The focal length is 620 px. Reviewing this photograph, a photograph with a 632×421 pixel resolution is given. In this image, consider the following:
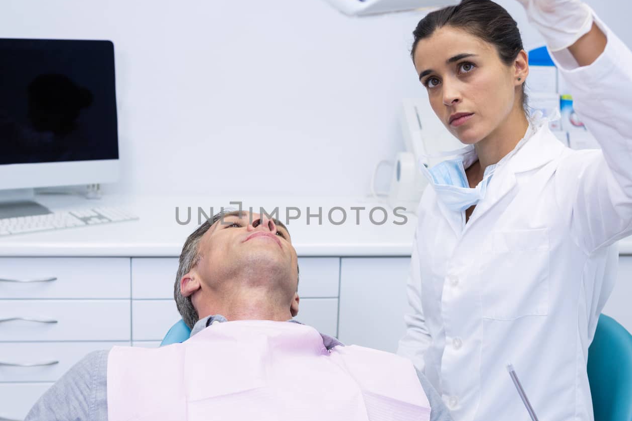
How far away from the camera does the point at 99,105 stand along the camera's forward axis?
1.99m

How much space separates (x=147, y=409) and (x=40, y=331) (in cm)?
90

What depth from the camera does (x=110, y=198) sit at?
2.23 metres

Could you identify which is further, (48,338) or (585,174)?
(48,338)

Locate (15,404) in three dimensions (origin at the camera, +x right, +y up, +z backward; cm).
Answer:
(-85, -55, -172)

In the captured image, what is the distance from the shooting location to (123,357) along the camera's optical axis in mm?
1039

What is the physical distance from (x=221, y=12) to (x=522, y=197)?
1.43 meters

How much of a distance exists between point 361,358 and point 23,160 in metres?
1.33

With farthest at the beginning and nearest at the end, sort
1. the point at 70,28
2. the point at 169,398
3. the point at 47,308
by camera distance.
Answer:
1. the point at 70,28
2. the point at 47,308
3. the point at 169,398

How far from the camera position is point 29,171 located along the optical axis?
1919 millimetres

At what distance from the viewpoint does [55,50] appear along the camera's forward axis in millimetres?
1910

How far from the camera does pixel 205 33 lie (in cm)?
224

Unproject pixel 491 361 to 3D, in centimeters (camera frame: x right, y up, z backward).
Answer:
(34, -29, -122)

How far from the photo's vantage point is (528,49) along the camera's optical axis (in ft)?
8.08

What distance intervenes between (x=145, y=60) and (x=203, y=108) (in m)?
0.26

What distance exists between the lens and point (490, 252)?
122 cm

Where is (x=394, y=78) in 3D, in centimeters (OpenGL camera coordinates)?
(30, 50, -238)

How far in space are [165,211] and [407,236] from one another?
31.7 inches

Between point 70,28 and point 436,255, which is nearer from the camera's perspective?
point 436,255

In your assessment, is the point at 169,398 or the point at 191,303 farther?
the point at 191,303

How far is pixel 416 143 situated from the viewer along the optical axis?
216 cm

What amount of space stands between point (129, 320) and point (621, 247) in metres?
1.45

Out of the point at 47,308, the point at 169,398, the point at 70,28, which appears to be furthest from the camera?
the point at 70,28
